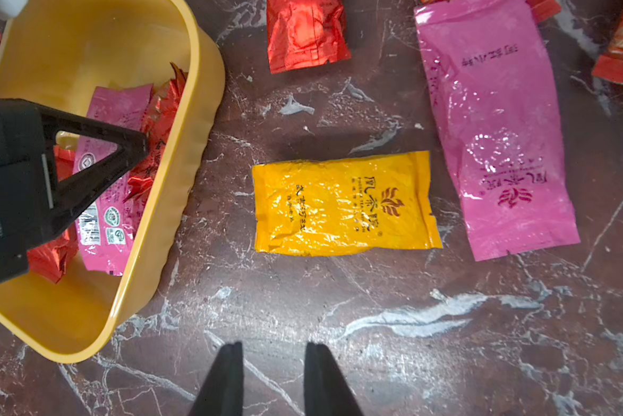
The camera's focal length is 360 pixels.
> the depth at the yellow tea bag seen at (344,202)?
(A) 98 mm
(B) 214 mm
B
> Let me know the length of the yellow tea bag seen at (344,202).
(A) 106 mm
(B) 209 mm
A
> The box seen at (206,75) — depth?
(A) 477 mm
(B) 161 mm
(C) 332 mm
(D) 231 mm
D
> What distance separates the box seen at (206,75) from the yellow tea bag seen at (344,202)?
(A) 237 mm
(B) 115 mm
B
